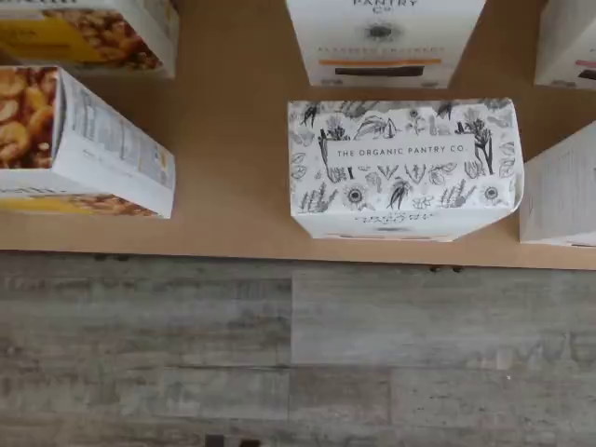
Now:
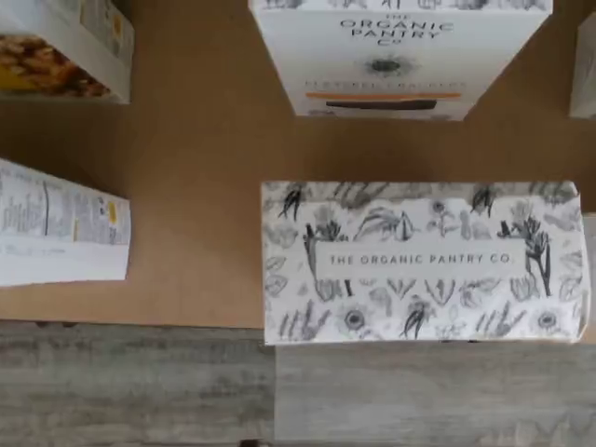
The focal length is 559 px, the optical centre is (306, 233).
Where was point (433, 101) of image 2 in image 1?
[420, 68]
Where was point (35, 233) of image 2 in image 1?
[116, 155]
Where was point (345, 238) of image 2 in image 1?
[348, 138]
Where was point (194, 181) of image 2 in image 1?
[227, 139]
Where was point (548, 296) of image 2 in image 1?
[491, 174]
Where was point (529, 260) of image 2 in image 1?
[477, 149]
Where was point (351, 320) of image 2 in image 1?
[352, 196]
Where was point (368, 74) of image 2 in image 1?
[367, 39]
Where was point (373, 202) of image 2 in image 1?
[368, 112]
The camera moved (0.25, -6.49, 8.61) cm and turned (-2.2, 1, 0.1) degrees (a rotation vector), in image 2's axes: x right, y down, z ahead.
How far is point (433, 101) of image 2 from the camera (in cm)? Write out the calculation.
Same point in image 1: (420, 68)
Lens distortion: small
Corrected for the turn = (420, 68) rotated by (2.2, -1, -0.1) degrees = (411, 45)
Parallax in y = 45 - 101 = -56 px
Pixels from centre = 45 - 233 = -188 px
Depth = (focal length * move down - pixels from centre * move ahead) / parallax = (559 * (-6.49) - (-188) * 8.61) / (-56) = (-3627.91 - (-1618.68)) / (-56) = -2009.23 / (-56) = 35.9 cm
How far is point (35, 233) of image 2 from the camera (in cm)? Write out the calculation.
Same point in image 1: (116, 155)
Lens distortion: small
Corrected for the turn = (116, 155) rotated by (2.2, -1, -0.1) degrees = (104, 133)
Parallax in y = 133 - 233 = -100 px
Pixels from centre = 133 - 233 = -100 px
Depth = (focal length * move down - pixels from centre * move ahead) / parallax = (559 * (-6.49) - (-100) * 8.61) / (-100) = (-3627.91 - (-861)) / (-100) = -2766.91 / (-100) = 27.7 cm
